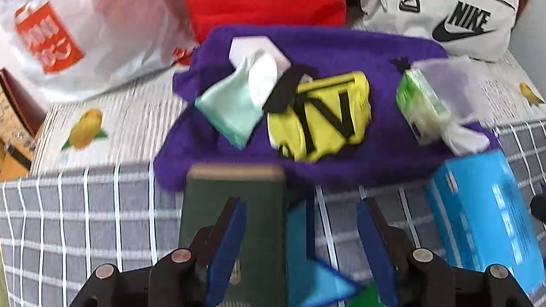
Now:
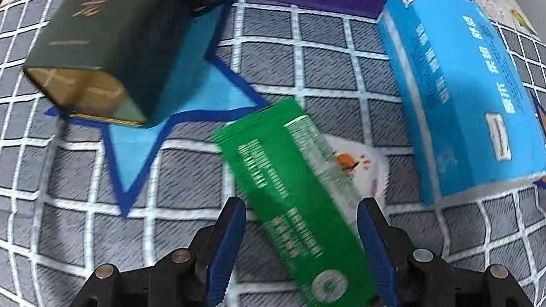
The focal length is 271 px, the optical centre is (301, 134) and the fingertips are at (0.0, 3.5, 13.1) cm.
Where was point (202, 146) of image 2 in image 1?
out of view
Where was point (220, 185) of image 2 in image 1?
out of view
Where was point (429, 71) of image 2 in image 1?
[468, 249]
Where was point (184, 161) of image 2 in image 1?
out of view
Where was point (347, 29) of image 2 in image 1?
[404, 200]
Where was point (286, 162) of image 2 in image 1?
out of view
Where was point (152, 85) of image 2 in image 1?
[283, 300]
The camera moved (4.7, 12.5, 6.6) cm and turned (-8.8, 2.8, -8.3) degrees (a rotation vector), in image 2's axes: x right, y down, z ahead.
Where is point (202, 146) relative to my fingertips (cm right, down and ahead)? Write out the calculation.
In image 1: out of view, so can't triangulate
Estimated depth ≈ 14.5 cm
Right of the camera ≈ -5.6 cm
Down from the camera ≈ 0.7 cm
From the fingertips = (right, down, depth) − fingertips = (-5.6, 0.7, 14.5) − (0.0, 3.5, 13.1) = (-5.6, -2.8, 1.4) cm
Between the fingers? no
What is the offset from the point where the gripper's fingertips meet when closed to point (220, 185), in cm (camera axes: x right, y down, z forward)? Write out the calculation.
In image 1: out of view, so can't triangulate
Estimated depth ≈ 13.9 cm
Right of the camera ≈ -4.4 cm
Down from the camera ≈ 2.7 cm
From the fingertips = (right, down, depth) − fingertips = (-4.4, 2.7, 13.9) − (0.0, 3.5, 13.1) = (-4.4, -0.8, 0.8) cm
Between the fingers? maybe
